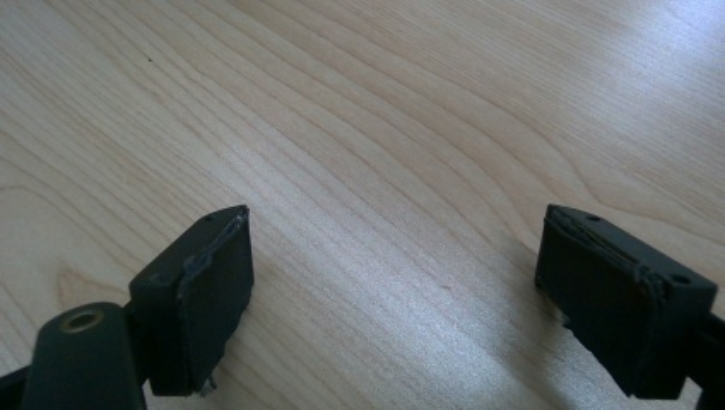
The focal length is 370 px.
Input: The surface at (x=60, y=81) and the surface at (x=496, y=57): distance?
Output: approx. 17.0 cm
Input: In this photo, does the surface at (x=681, y=60) lie less than 20 cm from the point the shot was taken from? Return a boolean.
Output: true
Input: Give me the range from the camera to the surface at (x=60, y=81).
Output: approx. 14.2 cm
